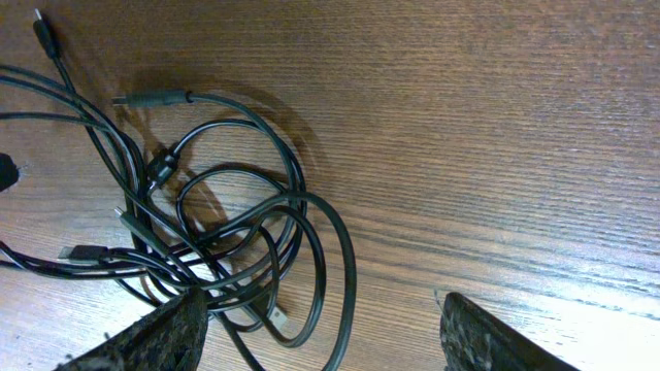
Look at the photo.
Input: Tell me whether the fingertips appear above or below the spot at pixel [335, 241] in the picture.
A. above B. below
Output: B
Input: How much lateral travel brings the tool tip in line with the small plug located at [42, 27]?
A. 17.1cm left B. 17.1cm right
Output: A
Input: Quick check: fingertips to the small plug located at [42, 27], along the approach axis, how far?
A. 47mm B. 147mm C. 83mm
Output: B
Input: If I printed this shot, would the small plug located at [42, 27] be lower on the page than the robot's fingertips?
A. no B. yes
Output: A
